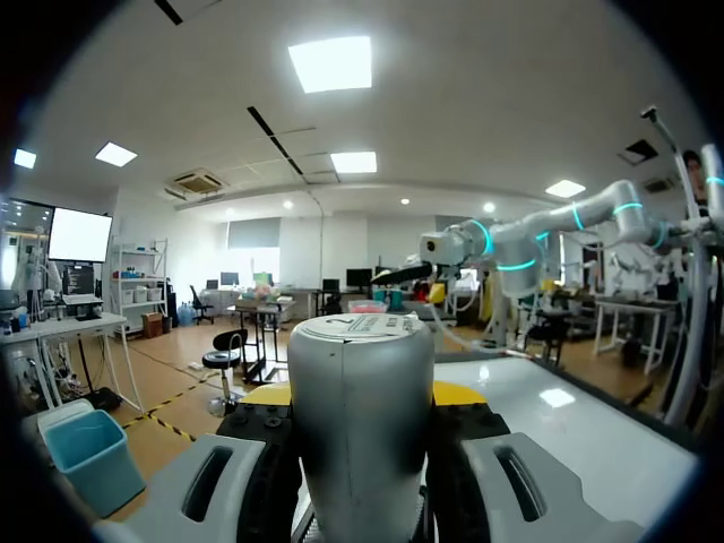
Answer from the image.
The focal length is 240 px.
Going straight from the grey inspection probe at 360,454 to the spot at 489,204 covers 5.091 meters.
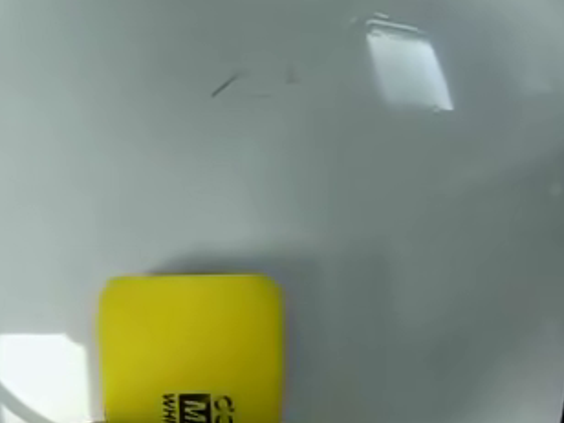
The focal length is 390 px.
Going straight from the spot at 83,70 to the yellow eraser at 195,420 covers 0.141 meters.
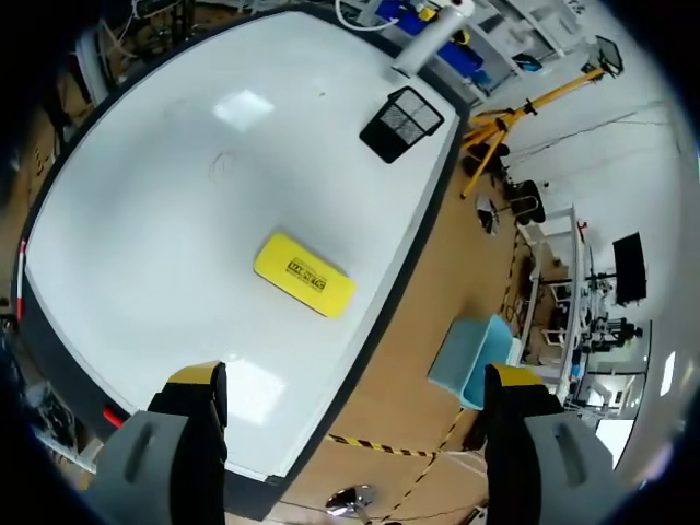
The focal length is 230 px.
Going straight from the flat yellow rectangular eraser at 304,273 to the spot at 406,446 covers 1.566 meters.
